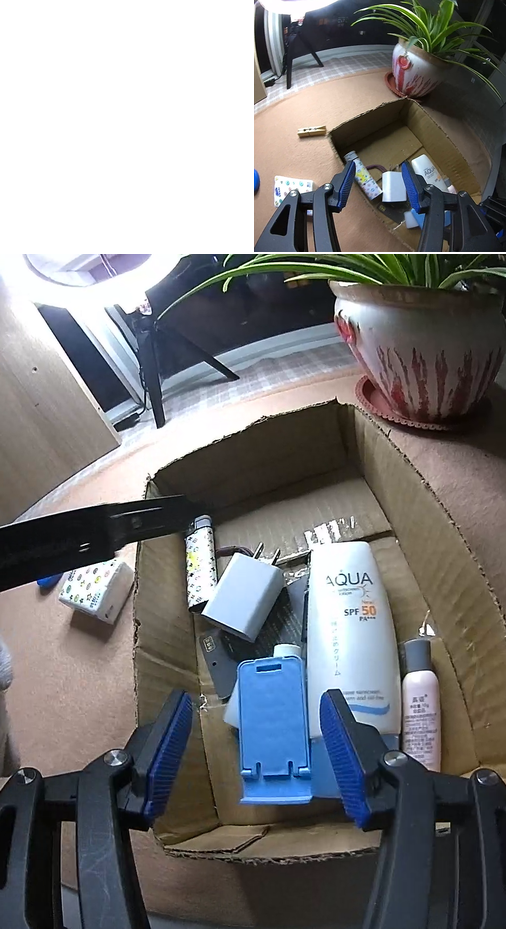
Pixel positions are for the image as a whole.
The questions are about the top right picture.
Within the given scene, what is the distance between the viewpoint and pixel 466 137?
302 millimetres

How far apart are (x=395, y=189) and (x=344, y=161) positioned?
3.71 inches

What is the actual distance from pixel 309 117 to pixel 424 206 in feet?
0.831

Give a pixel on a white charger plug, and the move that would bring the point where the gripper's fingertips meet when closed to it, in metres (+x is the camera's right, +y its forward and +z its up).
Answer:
[393, 187], offset (0.022, 0.029, -0.048)

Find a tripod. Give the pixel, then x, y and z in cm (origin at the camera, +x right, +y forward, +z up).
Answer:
[291,54], at (-23.9, 21.3, 20.0)

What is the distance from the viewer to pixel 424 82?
0.817 feet

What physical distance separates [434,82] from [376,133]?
18.1 centimetres

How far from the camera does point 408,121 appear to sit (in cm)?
24.9

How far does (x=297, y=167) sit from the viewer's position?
0.536 feet

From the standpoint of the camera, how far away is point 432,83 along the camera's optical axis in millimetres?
251

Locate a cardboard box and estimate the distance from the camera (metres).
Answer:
(429,129), 0.216 metres

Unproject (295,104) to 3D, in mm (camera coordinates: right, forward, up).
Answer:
(-203, 233, 54)

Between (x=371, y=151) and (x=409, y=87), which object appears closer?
(x=371, y=151)

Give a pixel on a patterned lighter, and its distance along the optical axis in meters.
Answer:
(365, 179), 0.164 meters

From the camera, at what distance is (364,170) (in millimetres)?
172

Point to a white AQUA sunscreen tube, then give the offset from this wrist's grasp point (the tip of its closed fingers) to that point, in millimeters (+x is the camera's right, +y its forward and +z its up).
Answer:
[429,173], offset (86, 49, -38)

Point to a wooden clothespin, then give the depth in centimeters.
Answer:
(311, 130), 19.7 centimeters

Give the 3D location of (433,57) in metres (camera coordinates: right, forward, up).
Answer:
(0.108, 0.194, 0.140)

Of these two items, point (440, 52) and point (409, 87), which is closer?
point (440, 52)

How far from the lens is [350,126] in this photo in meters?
0.174

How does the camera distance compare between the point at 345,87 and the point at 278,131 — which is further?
the point at 345,87

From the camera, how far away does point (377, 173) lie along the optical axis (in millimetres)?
188
